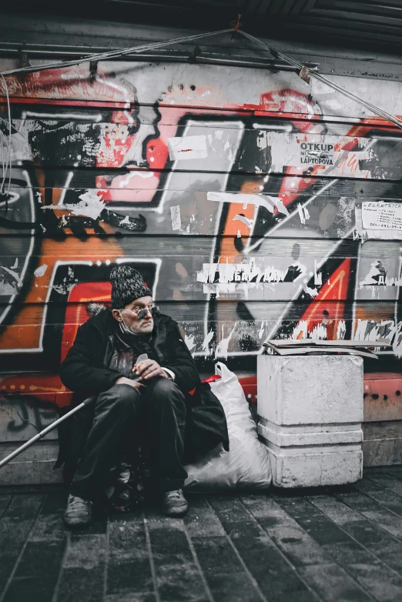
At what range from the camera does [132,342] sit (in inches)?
110

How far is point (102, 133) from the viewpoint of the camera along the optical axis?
319 cm

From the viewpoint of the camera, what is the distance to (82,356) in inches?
106

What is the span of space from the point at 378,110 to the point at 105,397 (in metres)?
2.93

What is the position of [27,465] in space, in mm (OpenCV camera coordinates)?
(-1153, 1091, 3014)

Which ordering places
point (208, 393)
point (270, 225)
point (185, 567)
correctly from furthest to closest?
point (270, 225), point (208, 393), point (185, 567)

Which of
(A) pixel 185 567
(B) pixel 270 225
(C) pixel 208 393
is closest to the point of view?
(A) pixel 185 567

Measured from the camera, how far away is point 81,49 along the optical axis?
3.09m

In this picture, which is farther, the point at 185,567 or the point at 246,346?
the point at 246,346

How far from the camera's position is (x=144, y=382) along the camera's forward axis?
264 centimetres

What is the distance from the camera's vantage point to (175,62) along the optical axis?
3266mm

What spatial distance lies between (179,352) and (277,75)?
2217 millimetres

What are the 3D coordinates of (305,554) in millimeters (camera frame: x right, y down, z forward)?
(464, 1129, 2020)

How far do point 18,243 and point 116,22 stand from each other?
5.52 ft

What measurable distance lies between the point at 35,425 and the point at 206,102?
8.44 ft

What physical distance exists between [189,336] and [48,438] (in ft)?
3.84

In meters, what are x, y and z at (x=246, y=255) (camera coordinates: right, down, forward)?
(0.34, -0.34, 3.38)

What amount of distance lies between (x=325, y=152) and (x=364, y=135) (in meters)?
0.37

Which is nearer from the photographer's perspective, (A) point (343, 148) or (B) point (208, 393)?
(B) point (208, 393)

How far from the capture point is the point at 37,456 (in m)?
3.04

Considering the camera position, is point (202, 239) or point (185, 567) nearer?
point (185, 567)

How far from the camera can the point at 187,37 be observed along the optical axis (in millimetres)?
3172

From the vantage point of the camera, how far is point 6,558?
2006 mm
